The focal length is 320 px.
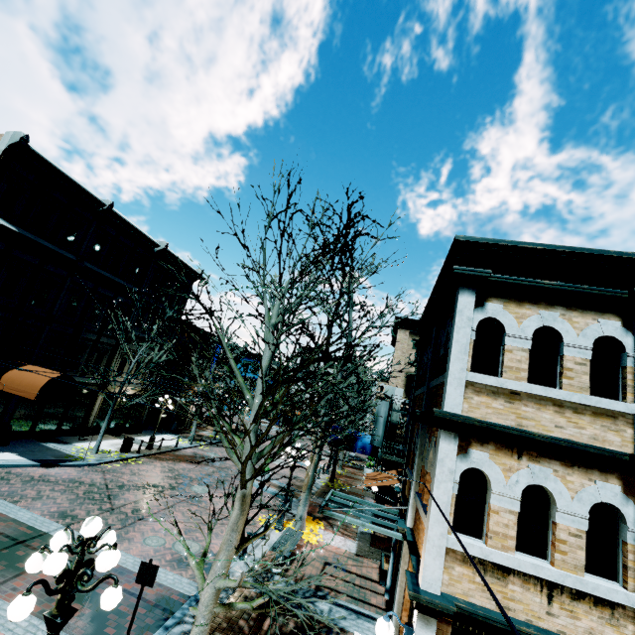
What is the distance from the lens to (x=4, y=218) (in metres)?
15.3

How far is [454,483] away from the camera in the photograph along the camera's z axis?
18.3ft

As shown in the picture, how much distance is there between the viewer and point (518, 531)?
5371mm

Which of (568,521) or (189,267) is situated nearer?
(568,521)

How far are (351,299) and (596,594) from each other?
1257 centimetres

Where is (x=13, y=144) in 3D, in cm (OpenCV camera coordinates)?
(-1413, -804, 1475)

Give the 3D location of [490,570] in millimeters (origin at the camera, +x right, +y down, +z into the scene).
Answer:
(2814, 4104, 5160)

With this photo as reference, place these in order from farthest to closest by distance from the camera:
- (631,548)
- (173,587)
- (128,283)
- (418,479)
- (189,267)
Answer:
1. (189,267)
2. (128,283)
3. (173,587)
4. (418,479)
5. (631,548)

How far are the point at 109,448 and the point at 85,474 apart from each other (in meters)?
4.64

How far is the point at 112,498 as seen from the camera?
13.6m

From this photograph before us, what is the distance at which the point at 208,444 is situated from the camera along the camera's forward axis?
27.8m

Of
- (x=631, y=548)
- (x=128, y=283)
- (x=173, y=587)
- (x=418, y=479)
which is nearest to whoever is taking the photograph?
(x=631, y=548)

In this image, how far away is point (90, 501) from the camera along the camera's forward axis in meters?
12.9

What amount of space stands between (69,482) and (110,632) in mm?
9433

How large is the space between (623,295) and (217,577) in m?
8.69

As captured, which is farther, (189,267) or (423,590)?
(189,267)

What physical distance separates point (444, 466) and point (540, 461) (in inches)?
63.6

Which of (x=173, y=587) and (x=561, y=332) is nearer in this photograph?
(x=561, y=332)

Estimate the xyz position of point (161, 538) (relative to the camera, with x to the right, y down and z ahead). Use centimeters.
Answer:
(-564, 796, 1145)

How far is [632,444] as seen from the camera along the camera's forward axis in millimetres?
5277

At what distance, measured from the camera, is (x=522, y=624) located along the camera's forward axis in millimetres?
4809

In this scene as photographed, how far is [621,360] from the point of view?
5.73m

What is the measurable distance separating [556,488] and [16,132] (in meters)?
23.4
